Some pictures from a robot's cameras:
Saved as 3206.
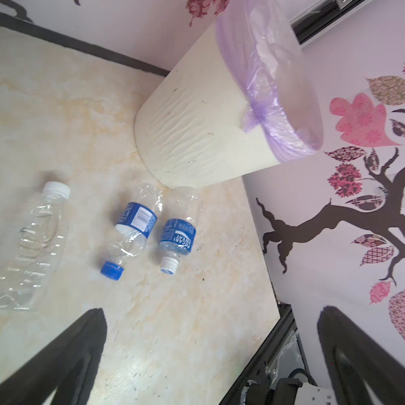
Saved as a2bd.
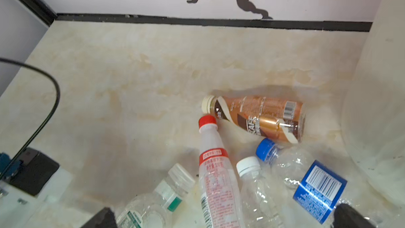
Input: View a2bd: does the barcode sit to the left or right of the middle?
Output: right
